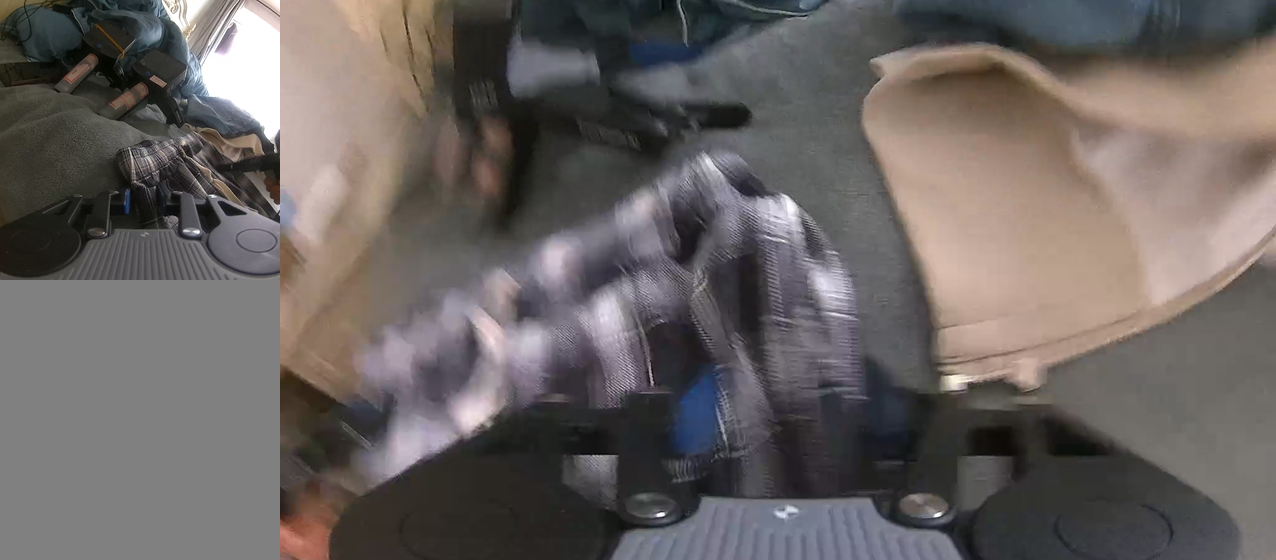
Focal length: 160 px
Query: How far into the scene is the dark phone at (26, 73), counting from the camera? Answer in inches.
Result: roughly 7.8 inches
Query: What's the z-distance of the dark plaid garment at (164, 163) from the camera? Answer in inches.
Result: roughly 7.2 inches
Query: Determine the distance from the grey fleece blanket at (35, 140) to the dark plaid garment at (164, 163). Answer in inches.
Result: roughly 5.5 inches
